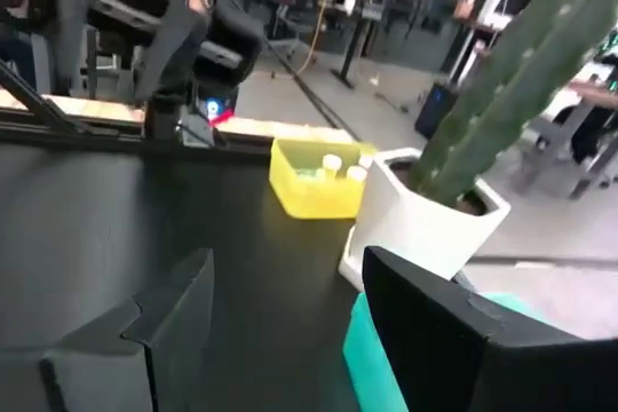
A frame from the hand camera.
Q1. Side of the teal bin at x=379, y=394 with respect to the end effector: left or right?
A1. Right, I think.

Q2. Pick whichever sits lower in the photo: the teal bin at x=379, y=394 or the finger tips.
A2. In the photo, the teal bin at x=379, y=394 appears lower than the finger tips.

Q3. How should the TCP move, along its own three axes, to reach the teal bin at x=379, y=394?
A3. Shift 8.0 cm right, 18.0 cm down and 11.8 cm forward.

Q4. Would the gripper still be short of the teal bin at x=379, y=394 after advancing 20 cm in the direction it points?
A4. Nope

